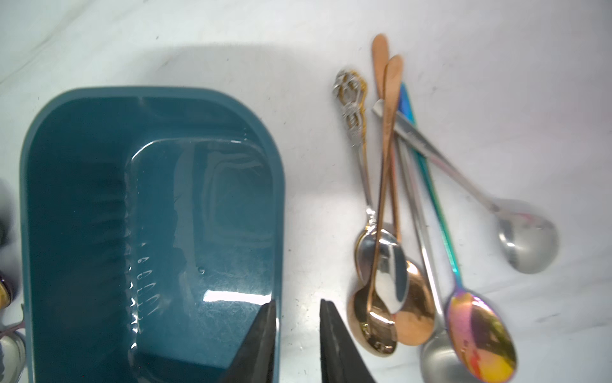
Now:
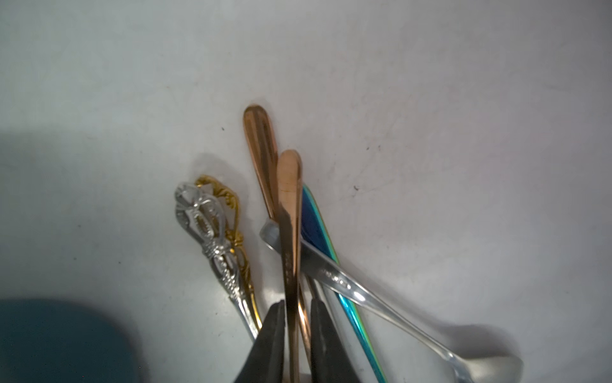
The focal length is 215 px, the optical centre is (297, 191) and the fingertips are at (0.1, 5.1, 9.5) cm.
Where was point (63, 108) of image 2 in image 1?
[280, 34]
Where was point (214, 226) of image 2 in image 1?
[353, 95]
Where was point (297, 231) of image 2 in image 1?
[399, 103]
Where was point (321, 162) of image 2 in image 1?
[414, 71]
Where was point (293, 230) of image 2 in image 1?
[393, 102]
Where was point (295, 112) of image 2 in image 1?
[402, 41]
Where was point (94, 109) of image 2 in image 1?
[295, 35]
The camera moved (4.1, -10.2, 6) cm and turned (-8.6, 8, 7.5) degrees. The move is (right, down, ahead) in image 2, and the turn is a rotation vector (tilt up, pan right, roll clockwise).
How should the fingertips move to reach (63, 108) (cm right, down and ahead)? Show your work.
Same point in image 1: (280, 34)
Lens distortion: small
Without the rotation = (280, 34) rotated by (8.6, -8, -7.5) degrees = (218, -22)
Parallax in x = 218 - 63 = 155 px
Pixels from centre = 218 - 297 = -79 px
Depth = (focal length * move right - pixels from centre * move ahead) / parallax = (215 * 4.1 - (-79) * 6) / 155 = (881.5 - (-474)) / 155 = 1355.5 / 155 = 8.7 cm
Right of the camera: about -9.5 cm
Down from the camera: about -3.2 cm
Offset = (right, down, depth) - fingertips = (-9.5, -3.2, 8.7) - (0.1, 5.1, 9.5) = (-9.6, -8.3, -0.8) cm
Between the fingers? no
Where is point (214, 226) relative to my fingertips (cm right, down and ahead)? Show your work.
Same point in image 1: (353, 95)
Lens distortion: small, but non-square pixels can throw off triangulation
Depth by eye: about 8.9 cm
Right of the camera = (x - centre x) * depth / focal length = (214 - 297) * 8.9 / 215 = -3.4 cm
Down from the camera = (y - centre y) * depth / focal length = (226 - 191) * 8.9 / 215 = 1.4 cm
Offset = (right, down, depth) - fingertips = (-3.4, 1.4, 8.9) - (0.1, 5.1, 9.5) = (-3.5, -3.7, -0.6) cm
Between the fingers? no
